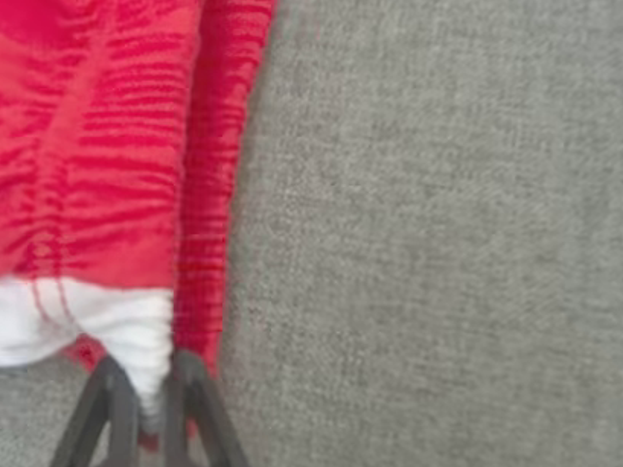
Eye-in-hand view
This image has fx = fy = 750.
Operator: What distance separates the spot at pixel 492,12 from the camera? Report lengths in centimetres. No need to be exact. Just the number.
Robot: 13
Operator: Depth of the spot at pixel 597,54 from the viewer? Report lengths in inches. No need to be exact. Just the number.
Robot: 5
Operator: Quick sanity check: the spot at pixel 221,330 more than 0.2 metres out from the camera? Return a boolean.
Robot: False
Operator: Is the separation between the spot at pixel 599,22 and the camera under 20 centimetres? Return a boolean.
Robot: True
